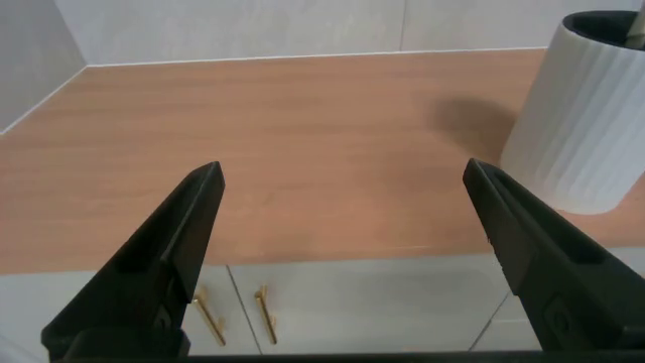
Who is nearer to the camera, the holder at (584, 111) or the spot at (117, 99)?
the holder at (584, 111)

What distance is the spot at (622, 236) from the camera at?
~15 inches

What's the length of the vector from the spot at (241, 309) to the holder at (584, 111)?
~19 inches

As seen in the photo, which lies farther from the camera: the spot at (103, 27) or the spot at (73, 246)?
the spot at (103, 27)

